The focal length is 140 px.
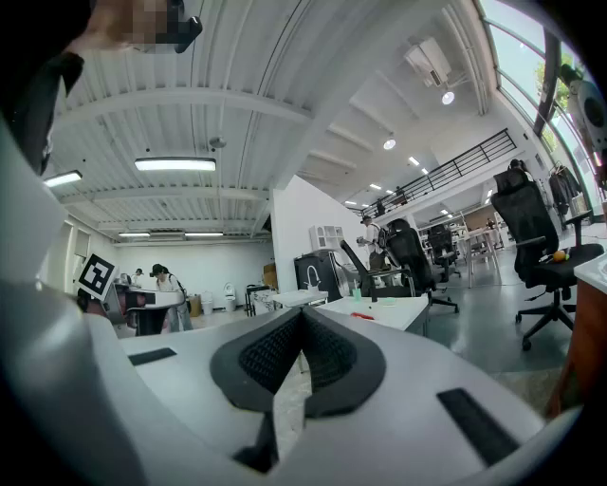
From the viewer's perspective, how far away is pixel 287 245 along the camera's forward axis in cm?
247.4

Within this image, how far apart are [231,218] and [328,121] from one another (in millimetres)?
3728

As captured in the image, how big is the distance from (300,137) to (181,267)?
5445 mm

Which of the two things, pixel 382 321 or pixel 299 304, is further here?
pixel 299 304

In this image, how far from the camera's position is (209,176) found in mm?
2216

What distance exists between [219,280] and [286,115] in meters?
5.25

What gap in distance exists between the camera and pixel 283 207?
2.62 meters

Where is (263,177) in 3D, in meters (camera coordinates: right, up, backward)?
(-0.794, 1.168, -2.575)

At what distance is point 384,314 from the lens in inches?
26.07

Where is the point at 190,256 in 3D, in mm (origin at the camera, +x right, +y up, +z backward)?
(-4107, -635, -4348)

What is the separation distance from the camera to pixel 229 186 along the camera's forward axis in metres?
2.60

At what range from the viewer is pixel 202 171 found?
2065mm

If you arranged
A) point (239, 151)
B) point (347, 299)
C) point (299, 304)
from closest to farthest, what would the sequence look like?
point (347, 299) < point (299, 304) < point (239, 151)

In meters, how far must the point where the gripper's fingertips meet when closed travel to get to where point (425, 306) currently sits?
0.89

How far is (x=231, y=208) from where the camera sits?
3.46 meters

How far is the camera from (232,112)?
4.060ft

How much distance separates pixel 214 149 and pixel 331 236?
3166 millimetres

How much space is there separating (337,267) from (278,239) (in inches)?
42.40

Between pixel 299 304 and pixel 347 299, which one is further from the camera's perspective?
pixel 299 304

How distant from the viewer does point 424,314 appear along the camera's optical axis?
591 millimetres

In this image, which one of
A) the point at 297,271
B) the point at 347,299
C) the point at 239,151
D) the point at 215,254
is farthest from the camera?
the point at 215,254

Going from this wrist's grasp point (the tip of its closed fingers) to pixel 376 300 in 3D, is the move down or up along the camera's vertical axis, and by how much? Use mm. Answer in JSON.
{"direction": "down", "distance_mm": 371}

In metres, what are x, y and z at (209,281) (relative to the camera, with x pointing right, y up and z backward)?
(-3.398, -1.507, -4.463)

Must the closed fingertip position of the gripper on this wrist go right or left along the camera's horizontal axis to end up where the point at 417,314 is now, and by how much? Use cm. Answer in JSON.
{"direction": "right", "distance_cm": 55.5}

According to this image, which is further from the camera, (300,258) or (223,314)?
(223,314)

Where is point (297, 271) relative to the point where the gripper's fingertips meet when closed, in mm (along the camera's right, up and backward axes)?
(-118, -502, -2280)

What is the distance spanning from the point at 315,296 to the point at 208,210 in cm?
352.9
